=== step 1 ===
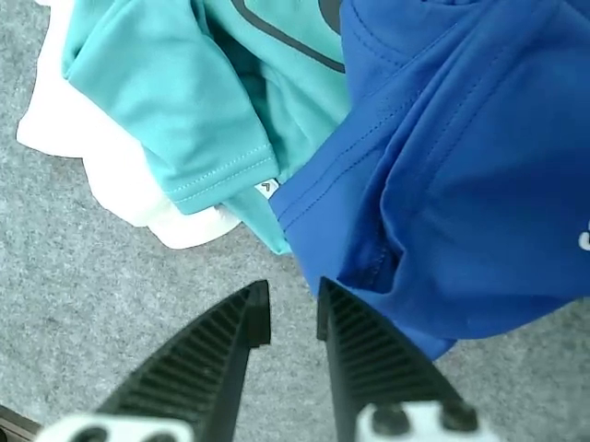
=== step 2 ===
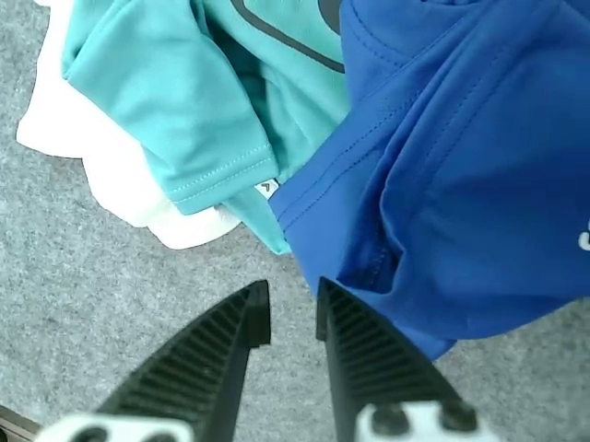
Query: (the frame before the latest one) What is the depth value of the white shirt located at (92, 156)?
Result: About 213 mm.
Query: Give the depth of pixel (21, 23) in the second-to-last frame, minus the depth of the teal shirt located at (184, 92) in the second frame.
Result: 68 mm.
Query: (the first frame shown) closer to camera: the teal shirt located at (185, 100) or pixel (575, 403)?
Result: The teal shirt located at (185, 100).
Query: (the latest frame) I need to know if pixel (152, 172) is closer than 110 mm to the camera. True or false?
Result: False.
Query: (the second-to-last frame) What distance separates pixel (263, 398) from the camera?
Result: About 252 mm.
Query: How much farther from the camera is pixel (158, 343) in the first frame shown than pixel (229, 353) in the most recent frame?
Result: 162 mm.
